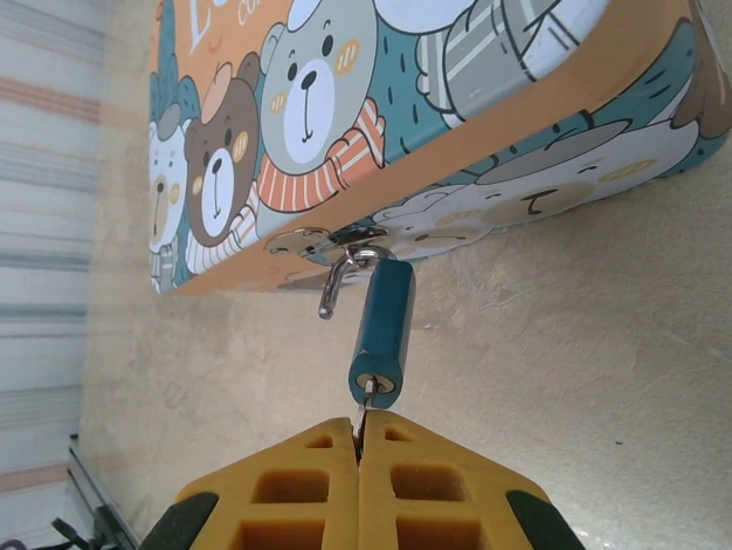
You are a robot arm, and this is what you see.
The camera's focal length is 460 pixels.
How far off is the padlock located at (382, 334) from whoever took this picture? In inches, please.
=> Around 3.7 in
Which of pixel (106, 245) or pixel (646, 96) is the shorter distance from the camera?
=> Pixel (646, 96)
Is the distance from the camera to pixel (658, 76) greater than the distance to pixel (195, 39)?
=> No
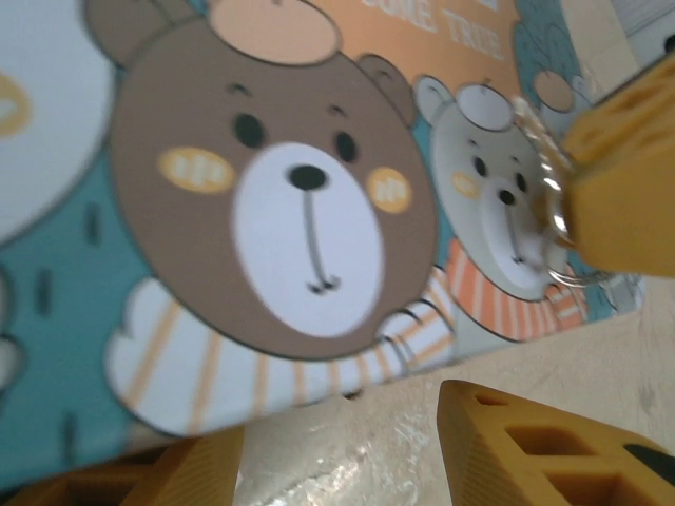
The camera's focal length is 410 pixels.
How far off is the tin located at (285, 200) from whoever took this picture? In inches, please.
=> Around 2.1 in
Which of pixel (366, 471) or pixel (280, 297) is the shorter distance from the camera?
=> Pixel (280, 297)
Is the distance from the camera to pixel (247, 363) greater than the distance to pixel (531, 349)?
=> No
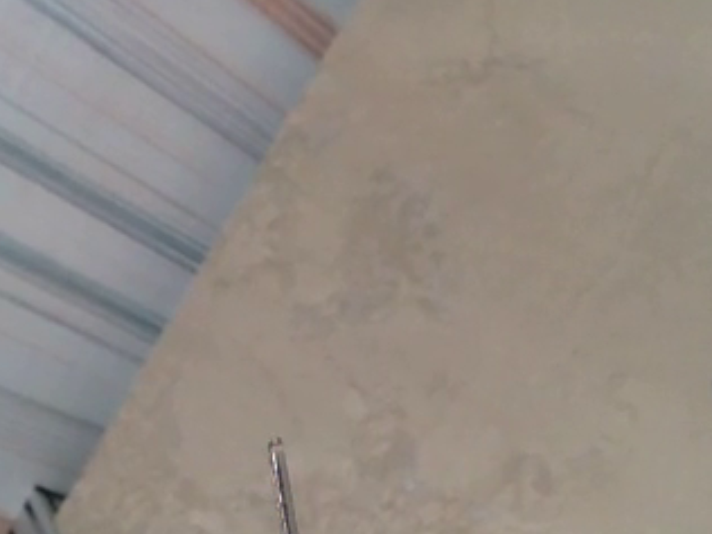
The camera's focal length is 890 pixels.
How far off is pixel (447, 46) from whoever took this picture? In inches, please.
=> Around 24.5 in
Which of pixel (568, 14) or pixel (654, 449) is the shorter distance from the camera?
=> Pixel (654, 449)
